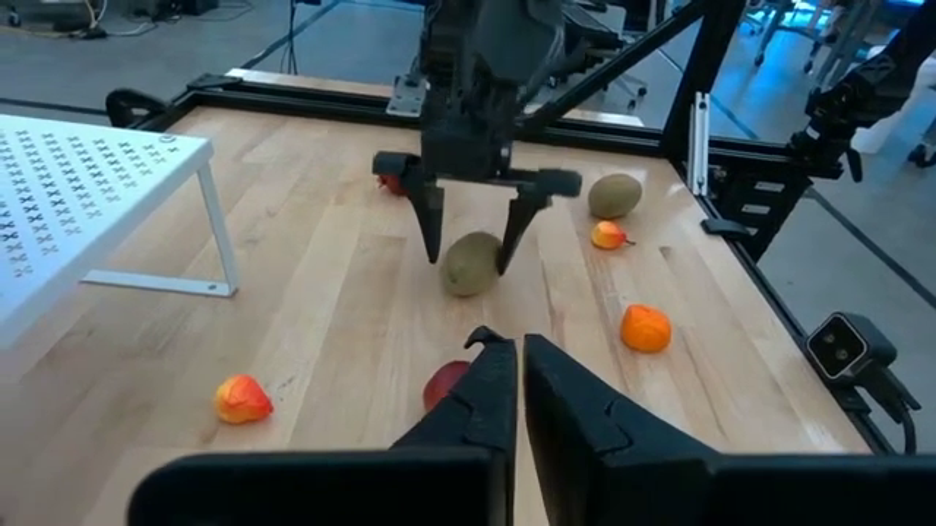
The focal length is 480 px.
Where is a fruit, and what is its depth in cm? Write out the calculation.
Location: (616, 192)
Edge pixels: (588, 196), (641, 196)
Size in pixels = 641 − 588 = 53 px
Real size ≈ 6.2 cm
Distance = focal length × real size / size in pixels = 480 × 6.2 / 53 = 56.2 cm
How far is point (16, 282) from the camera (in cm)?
20.3
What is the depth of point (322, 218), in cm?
50.7
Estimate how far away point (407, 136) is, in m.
0.693
